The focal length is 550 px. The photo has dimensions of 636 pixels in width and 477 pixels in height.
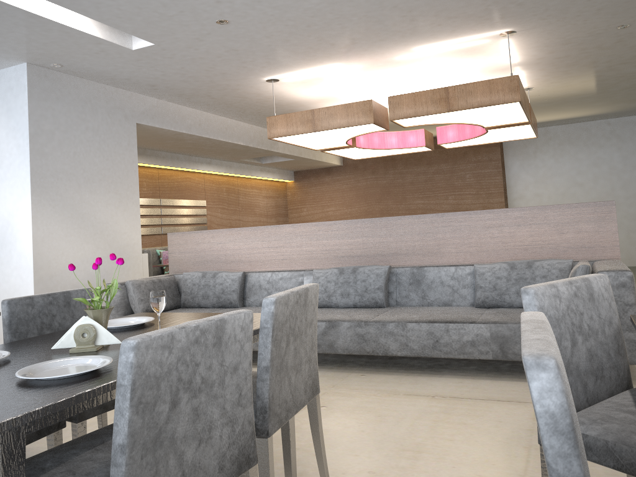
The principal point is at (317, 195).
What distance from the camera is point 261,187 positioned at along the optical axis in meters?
10.4

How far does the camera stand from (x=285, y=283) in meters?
4.47

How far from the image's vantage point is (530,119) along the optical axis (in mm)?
5723

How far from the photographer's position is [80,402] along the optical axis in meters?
1.19

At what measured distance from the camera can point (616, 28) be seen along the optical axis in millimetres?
4719

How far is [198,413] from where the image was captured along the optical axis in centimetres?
117

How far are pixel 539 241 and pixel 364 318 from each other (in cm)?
136

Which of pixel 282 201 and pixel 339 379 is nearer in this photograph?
pixel 339 379

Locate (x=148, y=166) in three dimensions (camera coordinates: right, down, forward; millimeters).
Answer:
(-2375, -399, 7678)

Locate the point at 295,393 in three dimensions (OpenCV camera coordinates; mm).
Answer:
(-68, 610, 1690)

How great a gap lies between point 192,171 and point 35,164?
393 centimetres

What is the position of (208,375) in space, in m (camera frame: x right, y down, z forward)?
(-0.24, 0.39, 1.19)

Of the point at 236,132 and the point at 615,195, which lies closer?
the point at 236,132

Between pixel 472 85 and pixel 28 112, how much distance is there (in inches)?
148

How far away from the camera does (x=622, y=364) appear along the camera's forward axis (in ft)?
5.00

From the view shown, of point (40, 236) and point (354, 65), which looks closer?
point (40, 236)

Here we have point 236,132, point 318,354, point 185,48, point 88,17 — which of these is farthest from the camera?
point 236,132

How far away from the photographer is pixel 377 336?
11.3 feet

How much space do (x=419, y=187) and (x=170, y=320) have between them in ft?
27.8

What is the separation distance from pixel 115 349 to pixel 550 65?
5464mm

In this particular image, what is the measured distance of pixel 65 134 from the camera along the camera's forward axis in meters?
4.90

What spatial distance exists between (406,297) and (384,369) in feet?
2.02

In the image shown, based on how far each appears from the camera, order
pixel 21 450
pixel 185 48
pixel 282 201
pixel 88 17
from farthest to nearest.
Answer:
pixel 282 201, pixel 185 48, pixel 88 17, pixel 21 450
